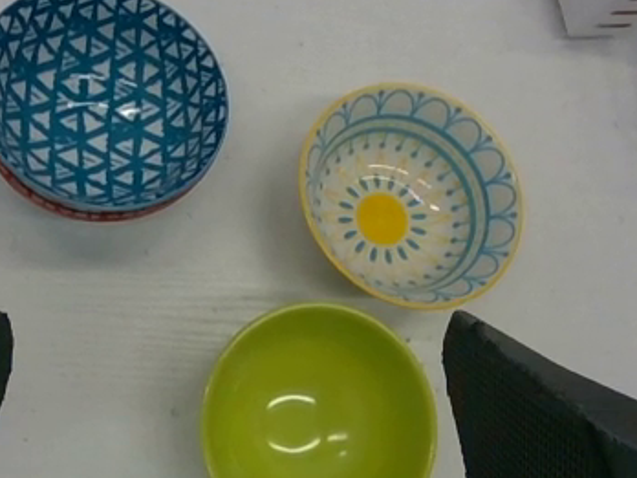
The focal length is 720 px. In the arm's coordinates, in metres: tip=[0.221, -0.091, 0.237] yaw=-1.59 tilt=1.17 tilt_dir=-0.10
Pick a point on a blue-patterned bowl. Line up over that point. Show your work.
Blue-patterned bowl: at (97, 92)
Going straight down, the gripper lands at: (152, 432)
Gap right in the image ≈ -0.037 m
Gap up in the image ≈ 0.171 m
Image right, in the arm's axes = (cos(yaw), sin(yaw)) = (cos(-1.59), sin(-1.59)) = (-0.019, -1.000)
Image up, in the arm's axes = (-sin(yaw), cos(yaw)) = (1.000, -0.019)
Move = gap right × image right + gap up × image up = -0.037 × (-0.019, -1.000) + 0.171 × (1.000, -0.019) = (0.172, 0.034) m
New position = tip + move = (0.221, -0.091) + (0.172, 0.034) = (0.393, -0.057) m
Distance to move = √(0.172² + 0.034²) = 0.175 m
Lined up already (within 0.02 m)? 0.175 ≥ 0.02, so no
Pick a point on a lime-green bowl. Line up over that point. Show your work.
Lime-green bowl: at (317, 409)
Going straight down, the gripper lands at: (152, 432)
Gap right in the image ≈ 0.082 m
Gap up in the image ≈ 0.012 m
Image right, in the arm's axes = (cos(yaw), sin(yaw)) = (cos(-1.59), sin(-1.59)) = (-0.019, -1.000)
Image up, in the arm's axes = (-sin(yaw), cos(yaw)) = (1.000, -0.019)
Move = gap right × image right + gap up × image up = 0.082 × (-0.019, -1.000) + 0.012 × (1.000, -0.019) = (0.010, -0.082) m
New position = tip + move = (0.221, -0.091) + (0.010, -0.082) = (0.231, -0.173) m
Distance to move = √(0.010² + (-0.082)²) = 0.083 m
Lined up already (within 0.02 m)? 0.083 ≥ 0.02, so no
